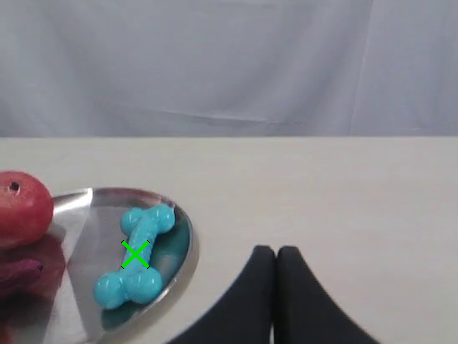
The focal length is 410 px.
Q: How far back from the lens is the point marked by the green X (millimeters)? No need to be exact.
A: about 407 millimetres
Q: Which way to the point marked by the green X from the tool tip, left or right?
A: left
